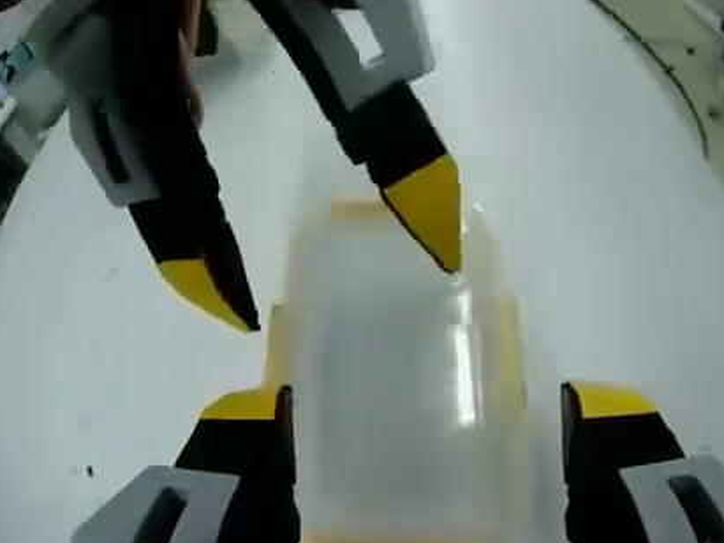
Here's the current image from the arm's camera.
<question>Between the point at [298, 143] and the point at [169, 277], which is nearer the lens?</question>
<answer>the point at [169, 277]</answer>
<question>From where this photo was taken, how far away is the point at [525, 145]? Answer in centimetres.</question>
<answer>27.7 centimeters</answer>
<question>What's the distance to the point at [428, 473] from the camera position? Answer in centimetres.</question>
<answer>19.6 centimeters</answer>
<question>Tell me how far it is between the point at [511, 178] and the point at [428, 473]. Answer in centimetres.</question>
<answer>22.0 centimeters</answer>
